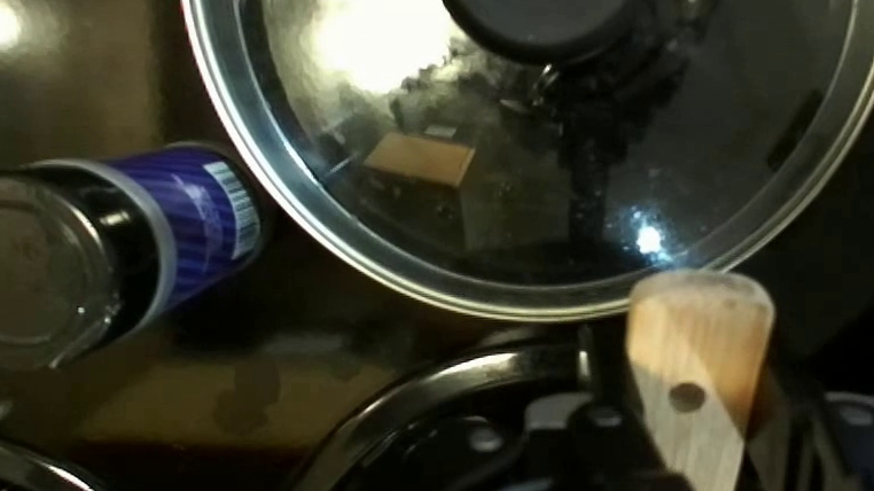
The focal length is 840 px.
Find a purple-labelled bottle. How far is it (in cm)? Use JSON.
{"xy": [73, 244], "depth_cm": 18.3}
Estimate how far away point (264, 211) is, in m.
0.279
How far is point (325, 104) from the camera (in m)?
0.282
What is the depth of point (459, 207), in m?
0.289
